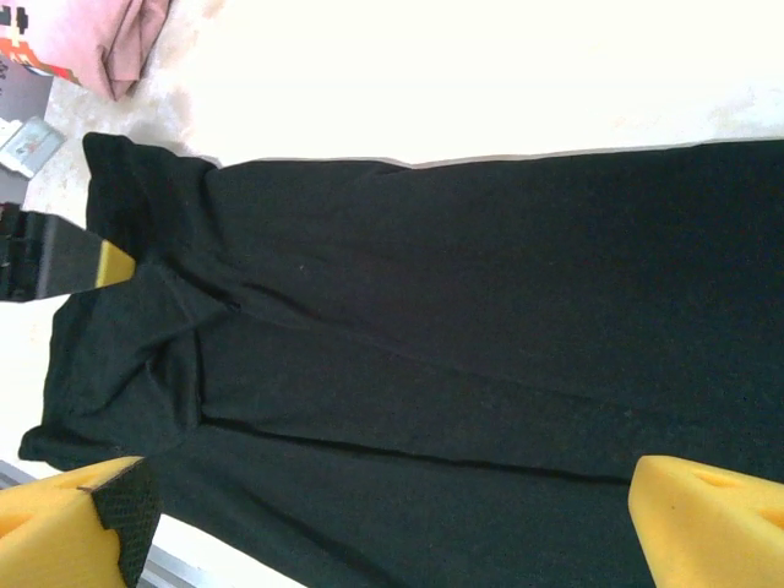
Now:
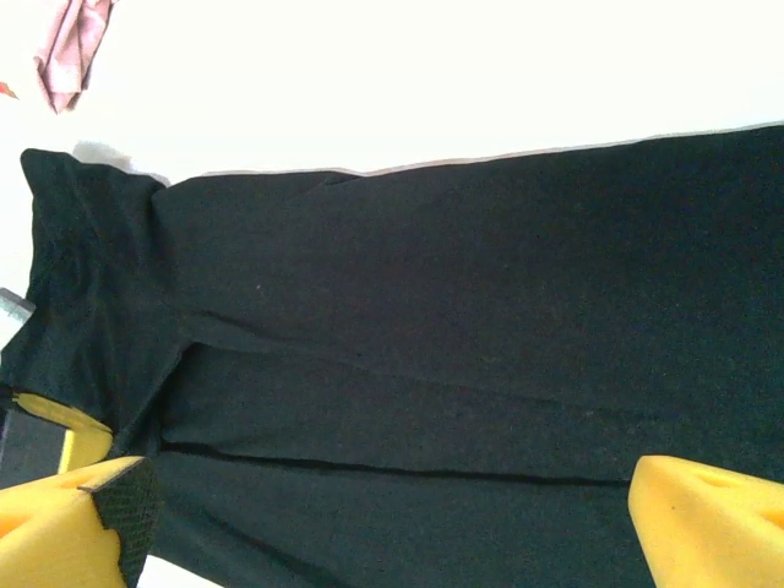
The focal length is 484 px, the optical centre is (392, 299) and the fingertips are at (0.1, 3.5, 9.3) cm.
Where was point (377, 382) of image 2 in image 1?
[415, 370]
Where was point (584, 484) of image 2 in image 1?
[616, 483]
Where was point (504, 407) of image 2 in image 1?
[541, 401]
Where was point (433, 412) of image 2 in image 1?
[469, 402]
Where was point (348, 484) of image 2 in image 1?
[381, 468]
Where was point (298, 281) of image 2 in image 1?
[343, 265]
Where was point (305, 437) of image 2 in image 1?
[341, 420]
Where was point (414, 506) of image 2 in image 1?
[444, 493]
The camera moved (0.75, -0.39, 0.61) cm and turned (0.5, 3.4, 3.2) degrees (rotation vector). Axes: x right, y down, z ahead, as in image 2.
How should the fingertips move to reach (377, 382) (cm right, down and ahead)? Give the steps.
Same point in image 1: (415, 370)
Lens distortion: small
With the camera's turn undone = (415, 370) rotated by (-0.5, -3.4, -3.2) degrees = (390, 374)
Parallax in x = 390 - 377 = 13 px
Pixels from centre = 390 - 392 = -2 px
Depth = (focal length * move right - pixels from centre * move ahead) / parallax = (484 * 0.75 - (-2) * 0.61) / 13 = (363 - (-1.22)) / 13 = 364.22 / 13 = 28.0 cm
Right of the camera = (x - centre x) * depth / focal length = (377 - 392) * 28.0 / 484 = -0.9 cm
Down from the camera = (y - centre y) * depth / focal length = (382 - 299) * 28.0 / 484 = 4.8 cm
From the fingertips = (right, down, depth) - fingertips = (-0.9, 4.8, 28.0) - (0.1, 3.5, 9.3) = (-1.0, 1.3, 18.7) cm
Between the fingers? no
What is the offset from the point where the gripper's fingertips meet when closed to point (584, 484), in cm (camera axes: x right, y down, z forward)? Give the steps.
Same point in image 1: (616, 483)
Lens distortion: small
With the camera's turn undone = (616, 483) rotated by (-0.5, -3.4, -3.2) degrees = (592, 471)
Parallax in y = 471 - 484 = -13 px
Pixels from centre = 471 - 299 = 172 px
Depth = (focal length * move down - pixels from centre * move ahead) / parallax = (484 * (-0.39) - 172 * 0.61) / (-13) = (-188.76 - 104.92) / (-13) = -293.68 / (-13) = 22.6 cm
Right of the camera = (x - centre x) * depth / focal length = (584 - 392) * 22.6 / 484 = 9.0 cm
Down from the camera = (y - centre y) * depth / focal length = (484 - 299) * 22.6 / 484 = 8.6 cm
From the fingertips = (right, down, depth) - fingertips = (9.0, 8.6, 22.6) - (0.1, 3.5, 9.3) = (8.9, 5.1, 13.3) cm
Between the fingers? no
